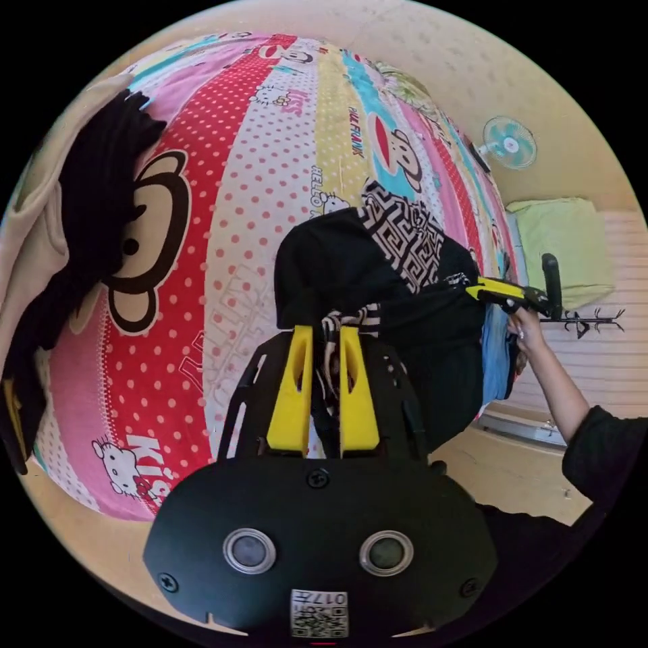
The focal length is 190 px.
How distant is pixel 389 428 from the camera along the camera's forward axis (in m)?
0.066

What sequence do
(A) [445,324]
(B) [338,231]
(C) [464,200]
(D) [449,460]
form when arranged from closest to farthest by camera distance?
(B) [338,231] < (A) [445,324] < (C) [464,200] < (D) [449,460]

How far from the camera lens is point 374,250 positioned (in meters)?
0.182

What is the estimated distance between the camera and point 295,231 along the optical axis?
149mm

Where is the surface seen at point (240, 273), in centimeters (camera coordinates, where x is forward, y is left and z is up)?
(13.8, 6.8, 4.5)

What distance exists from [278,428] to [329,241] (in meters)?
0.153

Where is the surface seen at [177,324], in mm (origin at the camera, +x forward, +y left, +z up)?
(116, 112, 5)

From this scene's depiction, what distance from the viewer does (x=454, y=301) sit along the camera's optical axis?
9.64 inches

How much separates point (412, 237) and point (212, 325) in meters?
0.239

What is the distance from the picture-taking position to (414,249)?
0.215 metres

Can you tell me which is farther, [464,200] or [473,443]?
[473,443]

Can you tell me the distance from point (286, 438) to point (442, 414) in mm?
304

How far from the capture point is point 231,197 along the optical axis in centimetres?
12.8

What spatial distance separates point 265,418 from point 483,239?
641 millimetres

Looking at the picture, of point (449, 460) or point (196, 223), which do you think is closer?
point (196, 223)

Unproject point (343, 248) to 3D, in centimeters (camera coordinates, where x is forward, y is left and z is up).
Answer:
(16.8, -1.5, 7.6)

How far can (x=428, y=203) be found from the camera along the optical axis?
10.93 inches

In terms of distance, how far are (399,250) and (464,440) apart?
1.573 metres

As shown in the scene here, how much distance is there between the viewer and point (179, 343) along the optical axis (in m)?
0.117

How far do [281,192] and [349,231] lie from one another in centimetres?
7.5

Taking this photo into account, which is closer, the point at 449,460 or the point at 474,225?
the point at 474,225

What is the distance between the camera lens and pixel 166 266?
111 millimetres

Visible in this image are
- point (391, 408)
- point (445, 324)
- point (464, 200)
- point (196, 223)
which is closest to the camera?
point (391, 408)
